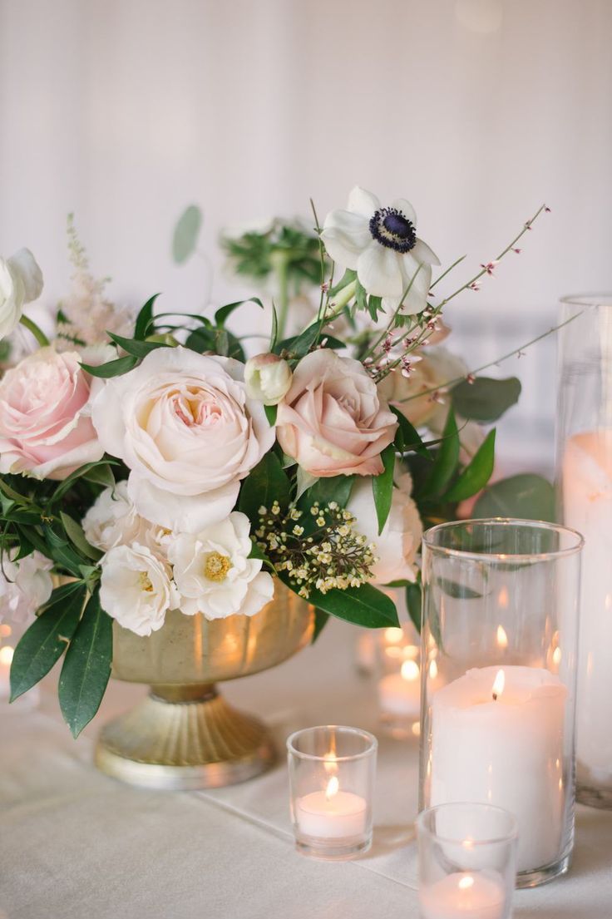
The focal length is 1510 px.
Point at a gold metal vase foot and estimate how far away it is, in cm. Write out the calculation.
Position in the image: (185, 741)
Opposite edges: (96, 744), (271, 741)
Size in the image = sqrt((271 - 96)^2 + (744 - 741)^2) = 175 px
Physical size: about 10.8 cm
Distance from the camera = focal length * physical size / size in the image = 1510 * 10.8 / 175 = 93.2 cm
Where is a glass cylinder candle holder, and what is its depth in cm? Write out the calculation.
Position in the image: (590, 522)
Opposite edges: (583, 298), (597, 805)
Size in the image = sqrt((597 - 583)^2 + (805 - 298)^2) = 507 px
Physical size: about 29.4 cm
Distance from the camera = focal length * physical size / size in the image = 1510 * 29.4 / 507 = 87.6 cm
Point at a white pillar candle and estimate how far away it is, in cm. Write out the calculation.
Position in the image: (505, 752)
Opposite edges: (477, 669), (543, 866)
Size in the image = sqrt((543 - 477)^2 + (866 - 669)^2) = 208 px
Physical size: about 10.8 cm
Distance from the camera = focal length * physical size / size in the image = 1510 * 10.8 / 208 = 78.4 cm
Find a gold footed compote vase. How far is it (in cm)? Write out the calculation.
Position in the image: (194, 699)
Opposite edges: (122, 779), (291, 592)
Size in the image = sqrt((291 - 122)^2 + (779 - 592)^2) = 252 px
Physical size: about 15.2 cm
Distance from the camera = focal length * physical size / size in the image = 1510 * 15.2 / 252 = 91.1 cm
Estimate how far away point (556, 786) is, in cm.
78.8
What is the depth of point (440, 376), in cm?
99.4
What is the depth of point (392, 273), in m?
0.80
